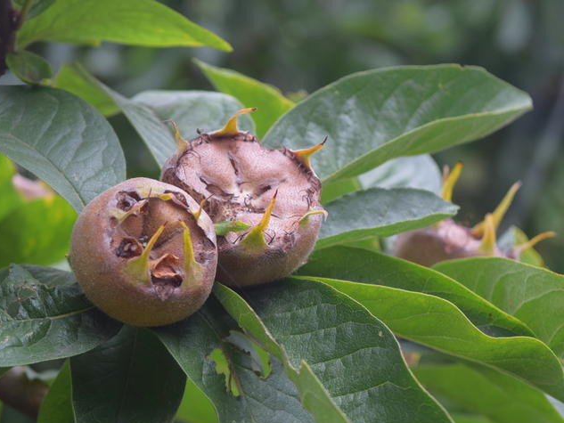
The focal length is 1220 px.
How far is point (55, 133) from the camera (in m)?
0.294
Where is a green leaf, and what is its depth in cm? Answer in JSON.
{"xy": [396, 115], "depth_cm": 32.5}
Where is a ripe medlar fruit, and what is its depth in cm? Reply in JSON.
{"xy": [250, 201], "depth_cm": 26.9}
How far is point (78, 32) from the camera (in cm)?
32.8
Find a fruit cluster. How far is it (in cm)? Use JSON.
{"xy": [183, 219], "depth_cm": 25.5}
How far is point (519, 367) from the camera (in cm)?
27.5
